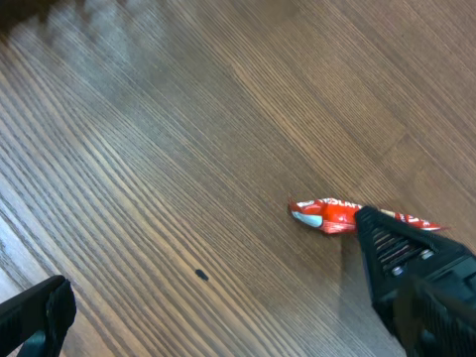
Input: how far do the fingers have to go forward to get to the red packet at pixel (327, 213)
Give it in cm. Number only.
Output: 16.3
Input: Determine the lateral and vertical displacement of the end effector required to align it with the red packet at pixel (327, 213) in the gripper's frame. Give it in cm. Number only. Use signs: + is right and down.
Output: [+8.0, +7.5]
